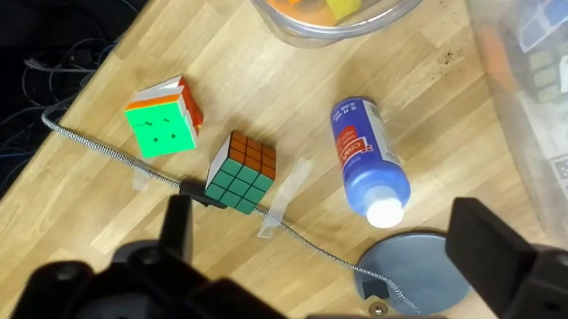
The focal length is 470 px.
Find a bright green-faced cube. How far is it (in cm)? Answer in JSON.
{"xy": [162, 127], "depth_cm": 45.9}
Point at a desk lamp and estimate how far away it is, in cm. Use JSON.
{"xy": [426, 265], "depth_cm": 57.6}
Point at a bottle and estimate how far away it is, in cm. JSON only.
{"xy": [368, 160], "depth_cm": 38.0}
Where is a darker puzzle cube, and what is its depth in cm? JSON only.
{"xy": [242, 172], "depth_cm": 47.5}
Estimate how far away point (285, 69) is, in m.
0.475
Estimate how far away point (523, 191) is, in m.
0.529
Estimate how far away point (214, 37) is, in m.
0.464
